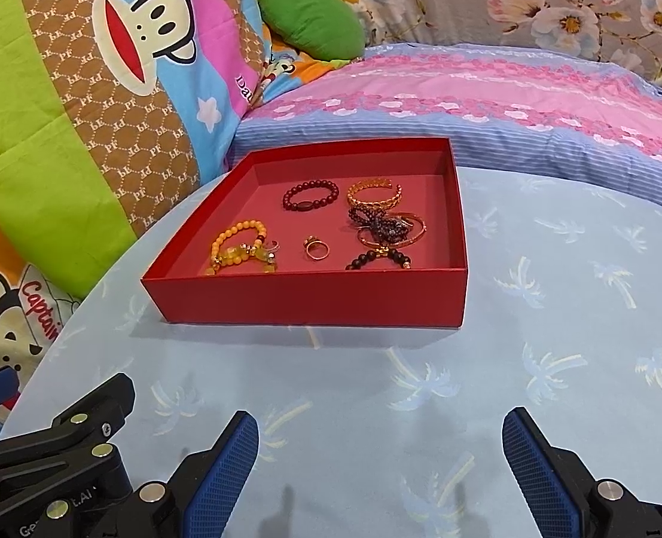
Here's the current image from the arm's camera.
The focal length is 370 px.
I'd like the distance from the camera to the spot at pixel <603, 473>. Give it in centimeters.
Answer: 13.6
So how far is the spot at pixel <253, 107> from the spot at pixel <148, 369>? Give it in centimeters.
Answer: 56.0
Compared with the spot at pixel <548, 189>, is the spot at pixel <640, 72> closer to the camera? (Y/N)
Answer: N
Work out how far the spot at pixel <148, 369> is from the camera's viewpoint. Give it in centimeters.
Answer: 26.1
